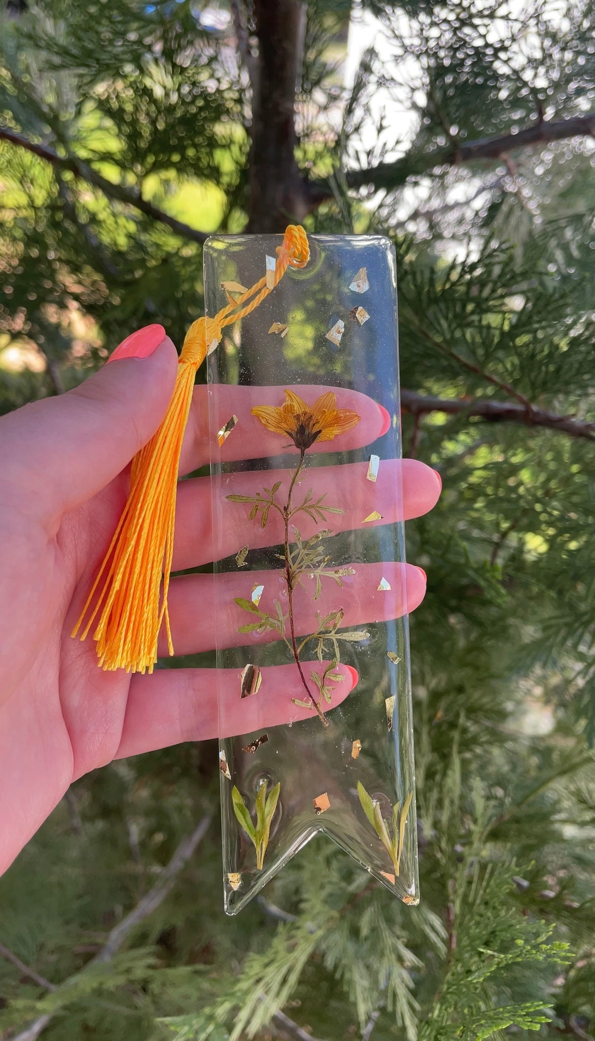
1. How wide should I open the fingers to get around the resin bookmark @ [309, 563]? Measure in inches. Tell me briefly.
The width across the resin bookmark @ [309, 563] works out to 1.6in.
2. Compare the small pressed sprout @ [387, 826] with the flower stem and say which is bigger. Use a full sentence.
Size-wise, of the small pressed sprout @ [387, 826] and the flower stem, the bigger one is the flower stem.
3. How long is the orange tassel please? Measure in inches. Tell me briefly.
End to end, the orange tassel spans about 3.9in.
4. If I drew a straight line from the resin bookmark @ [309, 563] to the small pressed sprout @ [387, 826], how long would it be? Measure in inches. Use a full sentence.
As the crow flies, the resin bookmark @ [309, 563] to the small pressed sprout @ [387, 826] is 2.3in.
